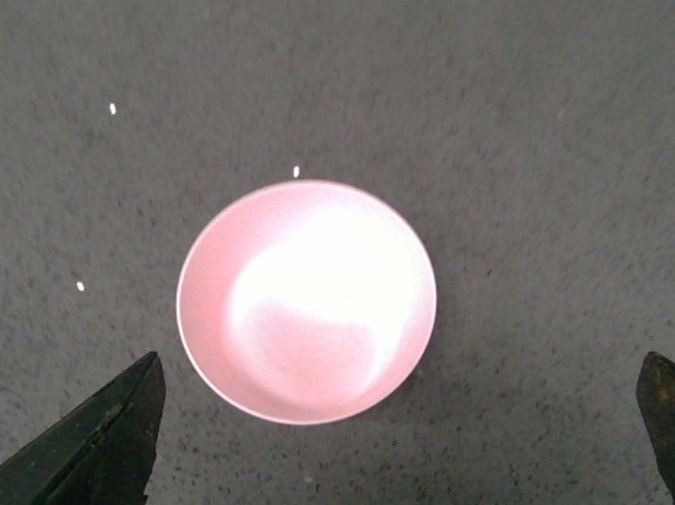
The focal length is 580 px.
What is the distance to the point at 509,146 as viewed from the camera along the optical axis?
0.36m

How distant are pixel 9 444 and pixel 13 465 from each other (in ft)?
0.82

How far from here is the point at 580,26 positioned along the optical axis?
1.341 ft

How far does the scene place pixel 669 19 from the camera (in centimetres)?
41.4

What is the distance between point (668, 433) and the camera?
0.299 ft

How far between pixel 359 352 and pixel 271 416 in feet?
0.22

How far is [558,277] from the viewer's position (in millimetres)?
322

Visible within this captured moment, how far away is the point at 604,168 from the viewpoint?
1.162 ft

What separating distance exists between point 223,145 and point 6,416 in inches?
7.45

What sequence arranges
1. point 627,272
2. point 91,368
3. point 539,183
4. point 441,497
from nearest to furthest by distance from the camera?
point 441,497 < point 91,368 < point 627,272 < point 539,183

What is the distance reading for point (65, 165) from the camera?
13.81 inches

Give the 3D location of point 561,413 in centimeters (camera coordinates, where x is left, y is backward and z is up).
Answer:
(-11.3, -29.0, -8.1)

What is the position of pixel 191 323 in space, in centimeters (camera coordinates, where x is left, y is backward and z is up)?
(6.8, -27.2, -3.3)

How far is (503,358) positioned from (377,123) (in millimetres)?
165

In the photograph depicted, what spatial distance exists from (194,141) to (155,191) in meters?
0.04

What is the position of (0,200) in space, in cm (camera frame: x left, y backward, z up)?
(19.9, -33.9, 3.1)

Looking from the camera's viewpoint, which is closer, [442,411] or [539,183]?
[442,411]

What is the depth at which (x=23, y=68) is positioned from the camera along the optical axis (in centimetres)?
38.7

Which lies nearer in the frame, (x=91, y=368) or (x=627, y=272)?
(x=91, y=368)

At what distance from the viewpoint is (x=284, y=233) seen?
31.3 centimetres

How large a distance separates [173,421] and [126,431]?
0.22 m

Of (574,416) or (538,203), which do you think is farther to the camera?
(538,203)

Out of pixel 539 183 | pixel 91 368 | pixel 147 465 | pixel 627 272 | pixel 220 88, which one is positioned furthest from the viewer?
pixel 220 88
